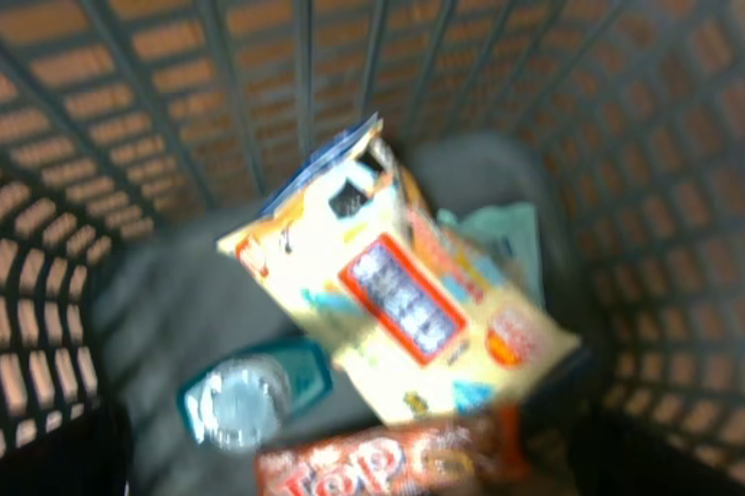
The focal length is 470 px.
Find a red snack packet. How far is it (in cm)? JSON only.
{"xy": [381, 464], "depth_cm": 29.6}
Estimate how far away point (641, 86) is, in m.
0.27
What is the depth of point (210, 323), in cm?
33.8
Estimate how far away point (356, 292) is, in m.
0.30
